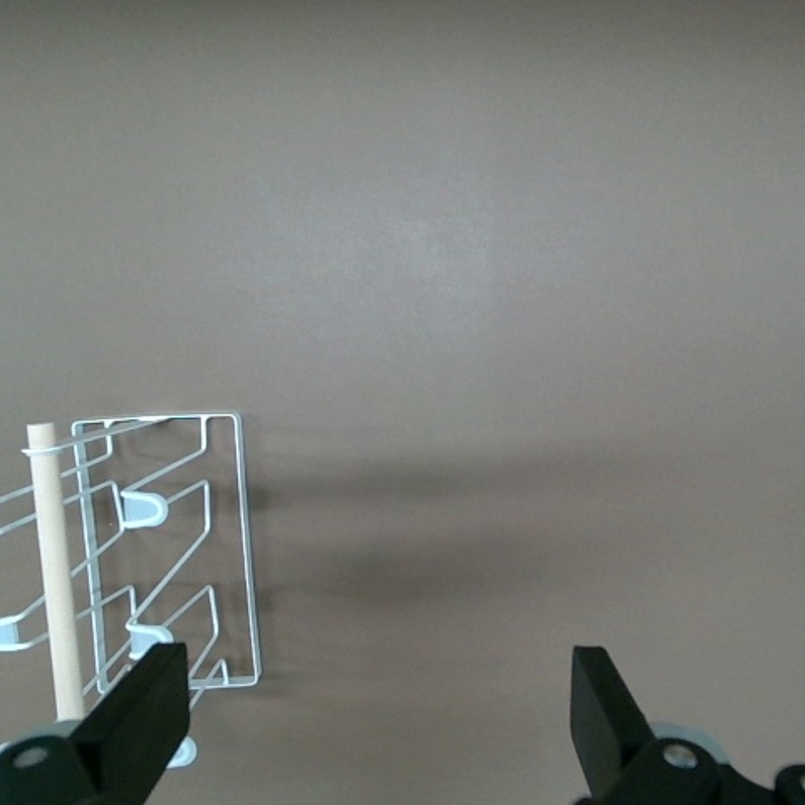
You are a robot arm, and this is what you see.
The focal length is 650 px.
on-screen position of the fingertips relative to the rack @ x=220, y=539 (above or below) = below
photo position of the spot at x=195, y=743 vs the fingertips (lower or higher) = lower
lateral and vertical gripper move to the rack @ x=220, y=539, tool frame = 16 cm to the left, 7 cm down
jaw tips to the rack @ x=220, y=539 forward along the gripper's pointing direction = 36 cm
